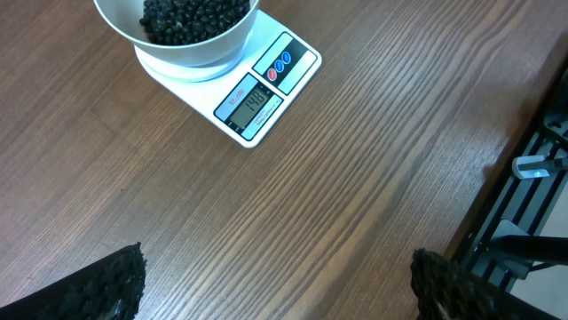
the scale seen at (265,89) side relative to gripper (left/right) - left
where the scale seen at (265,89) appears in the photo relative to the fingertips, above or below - above
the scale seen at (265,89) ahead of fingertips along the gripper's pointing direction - 27.4cm
